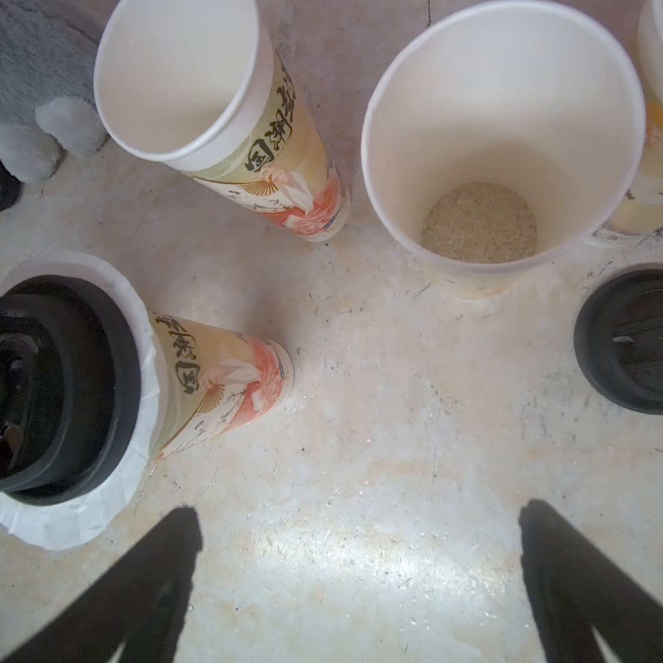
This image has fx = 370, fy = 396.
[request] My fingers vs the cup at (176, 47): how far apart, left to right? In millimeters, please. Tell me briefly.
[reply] Approximately 96 millimetres to the left.
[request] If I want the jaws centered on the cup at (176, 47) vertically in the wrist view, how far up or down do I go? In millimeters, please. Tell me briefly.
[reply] Go 123 millimetres up.
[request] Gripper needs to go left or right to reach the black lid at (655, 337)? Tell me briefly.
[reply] Looks like right.
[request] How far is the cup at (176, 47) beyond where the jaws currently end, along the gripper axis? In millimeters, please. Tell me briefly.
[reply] Estimated 173 millimetres.
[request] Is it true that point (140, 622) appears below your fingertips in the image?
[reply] Yes.
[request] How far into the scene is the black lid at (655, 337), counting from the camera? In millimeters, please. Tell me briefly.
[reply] 236 millimetres.
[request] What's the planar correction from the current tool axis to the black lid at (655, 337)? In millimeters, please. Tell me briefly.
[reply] Move 189 millimetres to the right and 24 millimetres down.
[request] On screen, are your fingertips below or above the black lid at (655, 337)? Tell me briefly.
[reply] The fingertips appear below the black lid at (655, 337) in the image.
